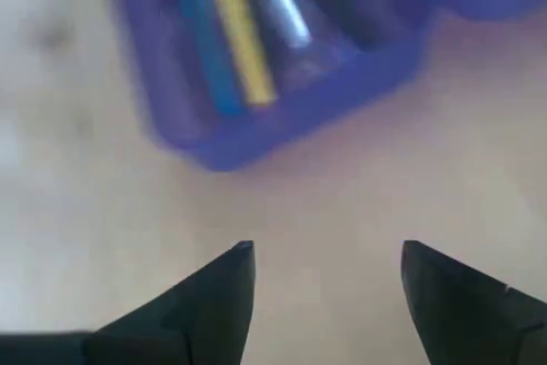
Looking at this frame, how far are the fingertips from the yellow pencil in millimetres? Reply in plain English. Approximately 139 mm.
